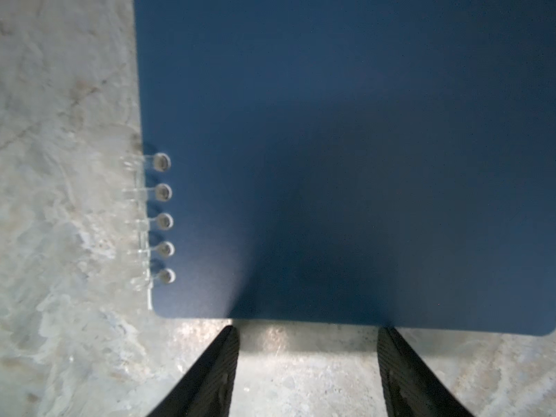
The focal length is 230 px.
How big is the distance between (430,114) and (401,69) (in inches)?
0.74

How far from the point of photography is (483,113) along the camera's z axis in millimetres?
78

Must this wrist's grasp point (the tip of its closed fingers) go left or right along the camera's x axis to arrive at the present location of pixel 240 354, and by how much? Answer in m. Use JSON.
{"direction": "left", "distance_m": 0.027}

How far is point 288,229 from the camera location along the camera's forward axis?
9.3cm

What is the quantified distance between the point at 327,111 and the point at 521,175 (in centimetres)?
7.8

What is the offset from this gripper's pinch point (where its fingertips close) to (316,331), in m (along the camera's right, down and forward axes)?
(0.005, 0.000, 0.005)

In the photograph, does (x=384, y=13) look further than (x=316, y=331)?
No

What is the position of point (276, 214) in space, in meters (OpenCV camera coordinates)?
(0.000, 0.002, 0.093)

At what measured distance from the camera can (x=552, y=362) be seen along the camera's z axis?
0.301 feet

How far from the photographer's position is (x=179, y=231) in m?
0.098

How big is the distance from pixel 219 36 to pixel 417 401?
0.125 m

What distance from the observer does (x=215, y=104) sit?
88 millimetres

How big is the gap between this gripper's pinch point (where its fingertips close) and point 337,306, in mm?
18

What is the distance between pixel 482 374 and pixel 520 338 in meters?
0.022

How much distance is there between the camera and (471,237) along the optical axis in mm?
85

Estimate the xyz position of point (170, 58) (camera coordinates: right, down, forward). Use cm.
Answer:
(-3.8, -5.0, 8.8)

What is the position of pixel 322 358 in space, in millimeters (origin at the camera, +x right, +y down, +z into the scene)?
(20, 61, 102)

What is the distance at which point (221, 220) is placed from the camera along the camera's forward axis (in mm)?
96

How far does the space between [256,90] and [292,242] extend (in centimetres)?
5.5

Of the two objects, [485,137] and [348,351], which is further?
[348,351]

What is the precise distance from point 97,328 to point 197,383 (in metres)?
0.061

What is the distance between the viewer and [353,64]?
0.081m

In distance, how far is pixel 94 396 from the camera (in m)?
0.114

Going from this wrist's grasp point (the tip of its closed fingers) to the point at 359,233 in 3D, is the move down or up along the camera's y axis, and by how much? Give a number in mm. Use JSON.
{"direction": "up", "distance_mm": 40}
